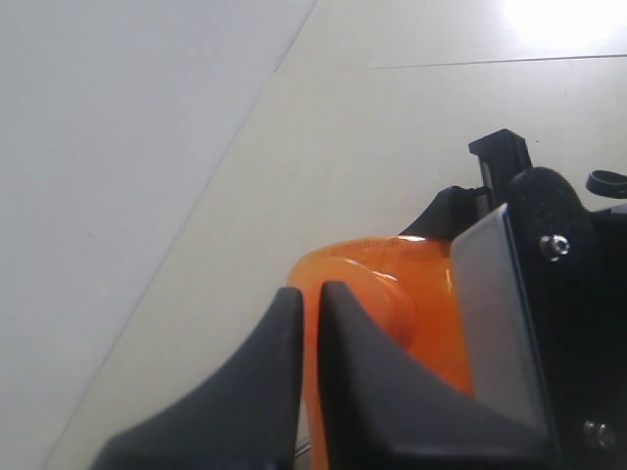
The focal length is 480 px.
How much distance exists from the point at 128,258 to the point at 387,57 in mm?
381

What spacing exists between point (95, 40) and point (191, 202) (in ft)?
0.623

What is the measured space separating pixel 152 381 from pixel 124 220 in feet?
0.544

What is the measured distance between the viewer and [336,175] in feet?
1.637

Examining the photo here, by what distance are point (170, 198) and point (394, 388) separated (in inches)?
19.72

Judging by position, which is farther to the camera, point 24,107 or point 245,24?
point 245,24

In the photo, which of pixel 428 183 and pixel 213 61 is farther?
pixel 213 61

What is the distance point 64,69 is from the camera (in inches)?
16.37

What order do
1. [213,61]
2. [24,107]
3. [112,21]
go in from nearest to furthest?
[24,107], [112,21], [213,61]

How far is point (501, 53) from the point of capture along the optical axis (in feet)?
1.789

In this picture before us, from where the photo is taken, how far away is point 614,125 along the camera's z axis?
17.61 inches

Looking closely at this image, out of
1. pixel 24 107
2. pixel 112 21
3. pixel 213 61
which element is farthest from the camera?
pixel 213 61

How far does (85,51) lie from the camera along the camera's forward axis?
1.419 feet

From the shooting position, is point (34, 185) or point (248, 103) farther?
point (248, 103)

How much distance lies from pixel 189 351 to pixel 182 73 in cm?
30.7

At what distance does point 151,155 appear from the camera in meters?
0.517

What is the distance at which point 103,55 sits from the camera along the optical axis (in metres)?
0.450

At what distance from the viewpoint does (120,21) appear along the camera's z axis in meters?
0.462

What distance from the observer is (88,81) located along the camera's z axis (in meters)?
0.439

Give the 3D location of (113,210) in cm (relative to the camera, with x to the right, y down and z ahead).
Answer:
(-19.6, -0.3, 47.9)

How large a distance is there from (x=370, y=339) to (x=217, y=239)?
16.17 inches

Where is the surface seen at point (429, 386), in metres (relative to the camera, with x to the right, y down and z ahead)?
(0.019, 0.027, 0.076)

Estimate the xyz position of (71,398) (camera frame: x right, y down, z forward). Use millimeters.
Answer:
(-211, 163, 428)
